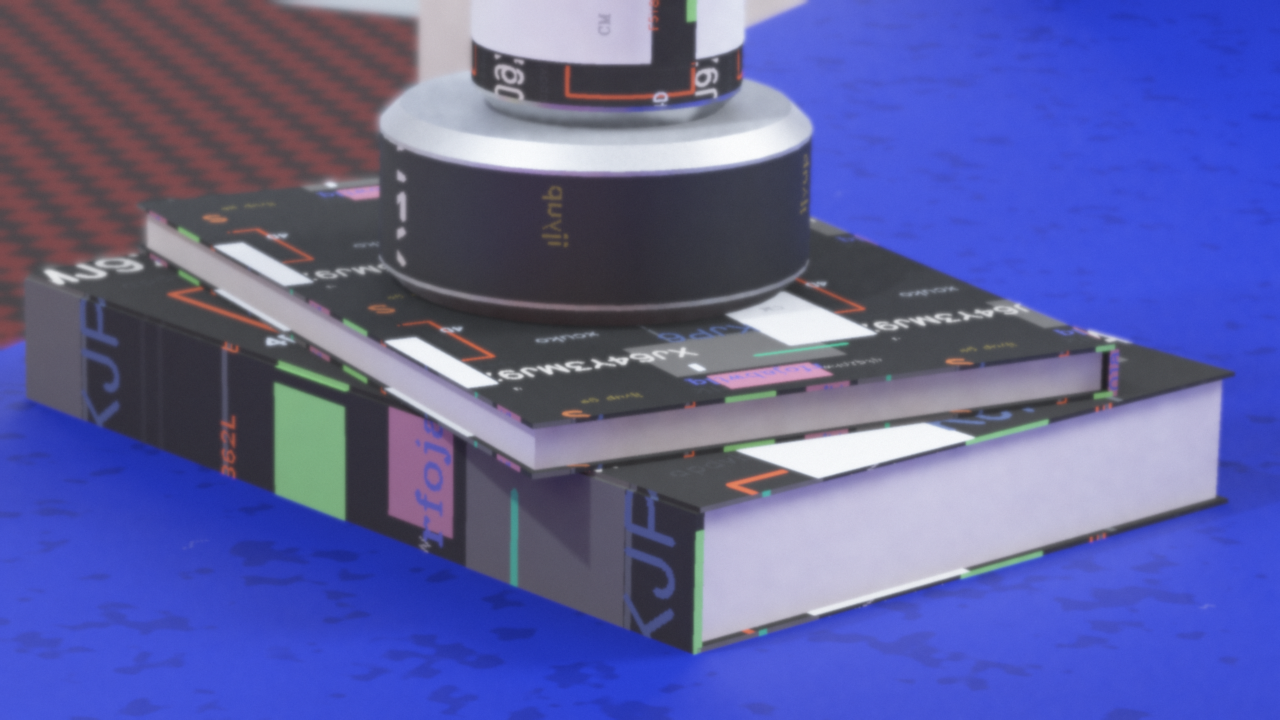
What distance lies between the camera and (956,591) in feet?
2.647

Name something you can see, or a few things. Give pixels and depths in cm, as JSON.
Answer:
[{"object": "book", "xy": [631, 381], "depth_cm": 80.3}]

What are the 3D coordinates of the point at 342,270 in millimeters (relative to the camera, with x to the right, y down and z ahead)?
(-59, -18, 877)

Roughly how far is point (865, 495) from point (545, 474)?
59mm

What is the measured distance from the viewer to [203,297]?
895 millimetres

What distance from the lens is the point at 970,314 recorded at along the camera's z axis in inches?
33.57

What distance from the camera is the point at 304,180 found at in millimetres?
4930

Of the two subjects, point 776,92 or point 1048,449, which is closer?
point 1048,449

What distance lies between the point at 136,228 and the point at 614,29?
3905 mm

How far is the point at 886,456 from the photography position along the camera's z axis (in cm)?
79.6

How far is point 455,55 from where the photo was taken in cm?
234.5

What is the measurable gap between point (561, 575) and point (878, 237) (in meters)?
0.287

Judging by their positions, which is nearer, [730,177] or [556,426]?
[556,426]

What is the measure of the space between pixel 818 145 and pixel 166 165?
387.7 centimetres

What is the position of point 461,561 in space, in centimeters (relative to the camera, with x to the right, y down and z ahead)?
(-3.3, 3.7, 81.6)

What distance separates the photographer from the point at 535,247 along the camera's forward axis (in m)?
0.833

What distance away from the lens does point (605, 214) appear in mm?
830

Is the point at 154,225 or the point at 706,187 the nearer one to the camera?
the point at 706,187
